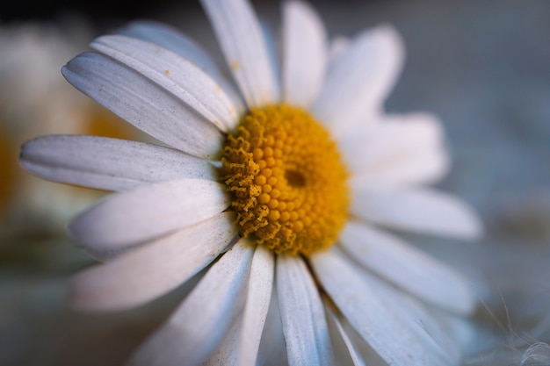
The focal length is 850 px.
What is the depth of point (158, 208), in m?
0.07
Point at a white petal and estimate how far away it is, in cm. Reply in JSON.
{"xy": [108, 161], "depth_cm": 7.5}
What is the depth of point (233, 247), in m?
0.08
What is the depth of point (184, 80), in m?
0.08
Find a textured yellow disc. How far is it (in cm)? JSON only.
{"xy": [285, 180], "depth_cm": 8.6}
